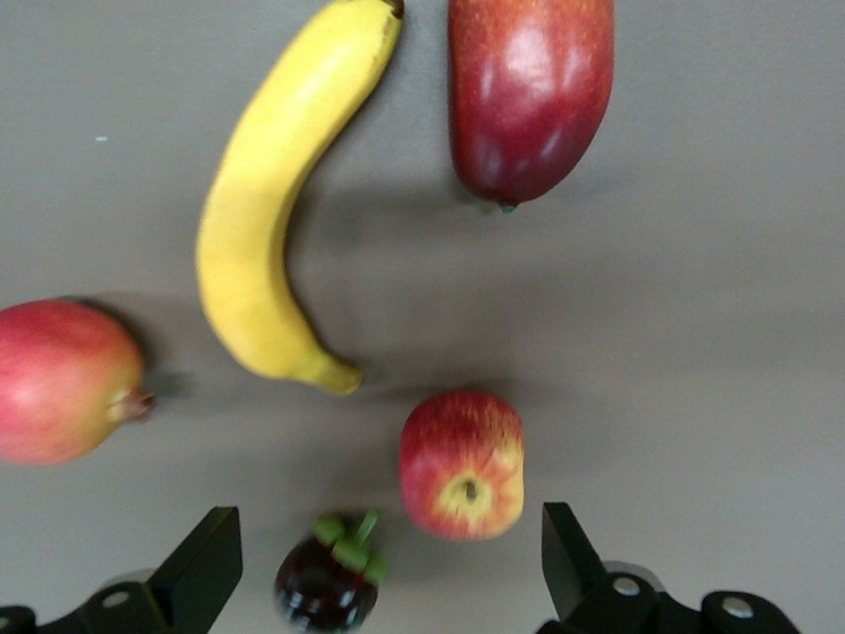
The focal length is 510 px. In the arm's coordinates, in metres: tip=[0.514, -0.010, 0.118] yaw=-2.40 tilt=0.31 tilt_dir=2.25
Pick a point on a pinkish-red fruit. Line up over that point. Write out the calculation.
Pinkish-red fruit: at (60, 381)
Spot straight below the gripper: (411, 346)
Gap right in the image ≈ -0.153 m
Gap up in the image ≈ 0.013 m, ignoring height (the point only appears below the landing spot because of the viewpoint)
Image right, in the arm's axes = (cos(yaw), sin(yaw)) = (cos(-2.40), sin(-2.40)) = (-0.737, -0.675)
Image up, in the arm's axes = (-sin(yaw), cos(yaw)) = (0.675, -0.737)
Move = gap right × image right + gap up × image up = -0.153 × (-0.737, -0.675) + 0.013 × (0.675, -0.737) = (0.122, 0.094) m
New position = tip + move = (0.514, -0.010) + (0.122, 0.094) = (0.636, 0.084) m
Distance to move = √(0.122² + 0.094²) = 0.154 m
Already lined up (within 0.02 m)? 0.154 ≥ 0.02, so no
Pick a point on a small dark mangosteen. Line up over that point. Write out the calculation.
Small dark mangosteen: at (328, 583)
Spot straight below the gripper: (411, 346)
Gap right in the image ≈ -0.050 m
Gap up in the image ≈ -0.129 m
Image right, in the arm's axes = (cos(yaw), sin(yaw)) = (cos(-2.40), sin(-2.40)) = (-0.737, -0.675)
Image up, in the arm's axes = (-sin(yaw), cos(yaw)) = (0.675, -0.737)
Move = gap right × image right + gap up × image up = -0.050 × (-0.737, -0.675) + (-0.129) × (0.675, -0.737) = (-0.050, 0.129) m
New position = tip + move = (0.514, -0.010) + (-0.050, 0.129) = (0.464, 0.119) m
Distance to move = √((-0.050)² + 0.129²) = 0.138 m
Already lined up (within 0.02 m)? 0.138 ≥ 0.02, so no
